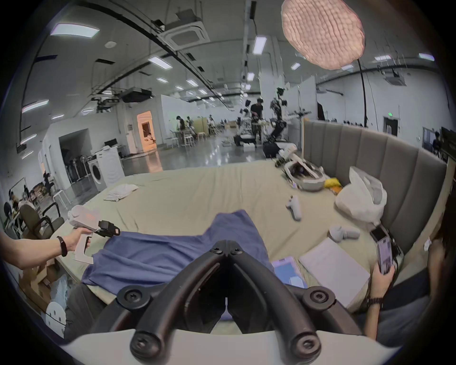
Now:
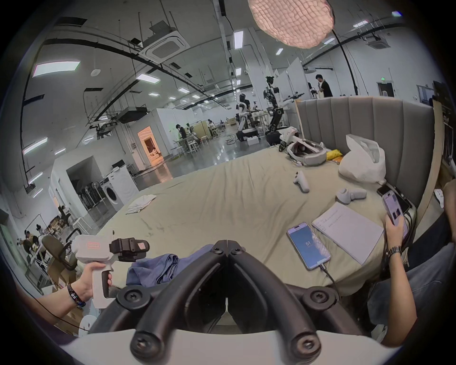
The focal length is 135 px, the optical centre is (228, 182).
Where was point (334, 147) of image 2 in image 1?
[333, 175]
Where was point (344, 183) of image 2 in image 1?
[338, 218]
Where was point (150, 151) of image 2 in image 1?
[145, 136]
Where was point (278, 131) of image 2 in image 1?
[277, 144]
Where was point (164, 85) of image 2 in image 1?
[175, 73]
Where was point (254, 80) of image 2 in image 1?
[263, 88]
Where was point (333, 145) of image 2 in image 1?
[333, 173]
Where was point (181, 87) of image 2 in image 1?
[191, 79]
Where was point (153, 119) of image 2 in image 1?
[155, 104]
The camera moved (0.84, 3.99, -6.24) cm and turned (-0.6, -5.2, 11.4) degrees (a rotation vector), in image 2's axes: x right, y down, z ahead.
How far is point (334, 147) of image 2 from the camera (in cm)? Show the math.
Same point in image 1: (333, 175)
Lens distortion: too large to triangulate
Depth by eye ≈ 67.0 cm
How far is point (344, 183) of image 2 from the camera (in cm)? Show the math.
Same point in image 1: (338, 218)
Lens distortion: too large to triangulate
Depth by eye ≈ 44.0 cm
